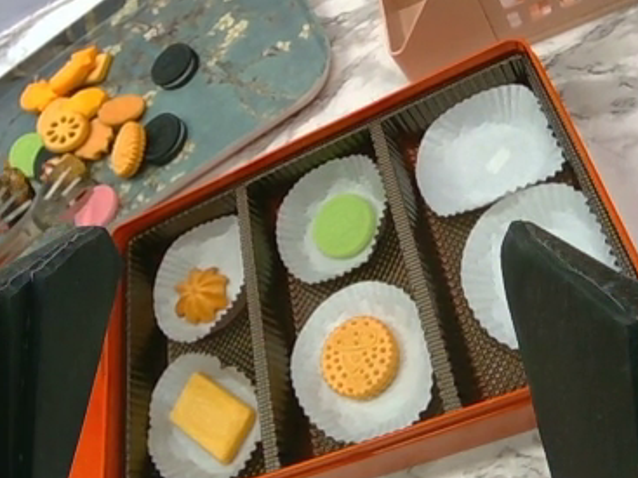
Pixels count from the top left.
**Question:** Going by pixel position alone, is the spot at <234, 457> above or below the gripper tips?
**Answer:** The spot at <234, 457> appears below the gripper tips in the frame.

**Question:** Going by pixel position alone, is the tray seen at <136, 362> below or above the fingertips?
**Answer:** The tray seen at <136, 362> appears below the fingertips in the image.

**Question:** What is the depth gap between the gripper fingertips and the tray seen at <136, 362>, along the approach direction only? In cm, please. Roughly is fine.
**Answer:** Looking down the gripper's axis, the fingertips are behind the tray seen at <136, 362> by 10 cm.

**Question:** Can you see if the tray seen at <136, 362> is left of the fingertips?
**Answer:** Yes

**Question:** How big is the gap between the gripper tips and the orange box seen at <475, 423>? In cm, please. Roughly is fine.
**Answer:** Measured at the fingertips, my distance to the orange box seen at <475, 423> is 22 cm.

